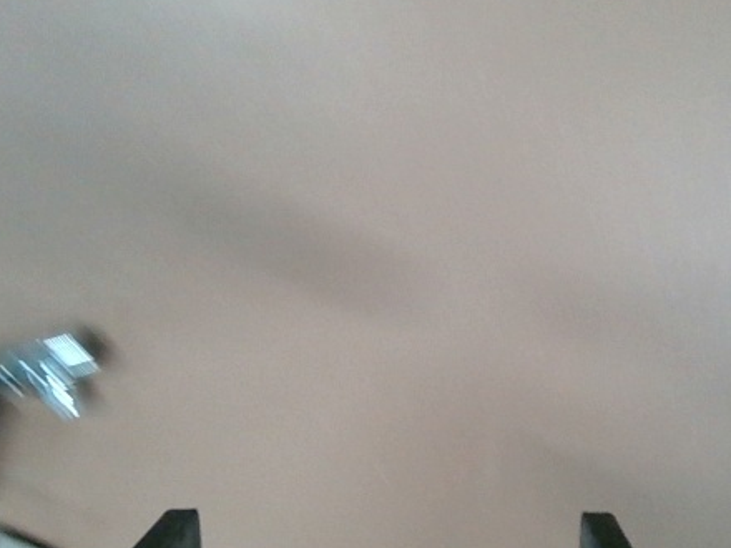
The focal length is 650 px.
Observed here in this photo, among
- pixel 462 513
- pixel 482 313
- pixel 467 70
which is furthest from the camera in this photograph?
pixel 462 513

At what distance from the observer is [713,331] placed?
302 mm

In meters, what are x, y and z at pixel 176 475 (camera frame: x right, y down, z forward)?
(-0.106, 0.115, 0.372)

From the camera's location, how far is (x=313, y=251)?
0.331 m

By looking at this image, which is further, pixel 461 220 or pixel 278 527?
pixel 278 527

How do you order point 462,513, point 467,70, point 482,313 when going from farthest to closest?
point 462,513
point 482,313
point 467,70

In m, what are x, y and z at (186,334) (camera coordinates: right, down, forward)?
(-0.094, 0.033, 0.353)

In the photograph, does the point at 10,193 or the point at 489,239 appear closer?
the point at 489,239

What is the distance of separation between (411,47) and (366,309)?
0.129 m

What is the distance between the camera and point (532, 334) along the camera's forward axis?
1.047 feet

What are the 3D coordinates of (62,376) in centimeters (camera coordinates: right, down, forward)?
(-15.8, 5.4, 35.1)

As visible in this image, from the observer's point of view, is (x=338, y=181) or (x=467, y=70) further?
(x=338, y=181)

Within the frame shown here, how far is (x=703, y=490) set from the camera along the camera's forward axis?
0.319m

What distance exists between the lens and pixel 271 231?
1.094 feet

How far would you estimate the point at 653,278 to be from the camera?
0.994ft

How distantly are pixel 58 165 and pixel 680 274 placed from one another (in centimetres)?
31.7

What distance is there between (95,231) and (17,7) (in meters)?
0.112

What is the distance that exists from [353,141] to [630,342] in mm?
170

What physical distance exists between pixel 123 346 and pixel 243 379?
0.068m

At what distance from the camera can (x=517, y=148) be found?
0.995ft

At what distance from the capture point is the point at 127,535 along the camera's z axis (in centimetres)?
38.6

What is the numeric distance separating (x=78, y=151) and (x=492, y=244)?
0.702 ft

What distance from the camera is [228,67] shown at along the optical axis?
0.321 m
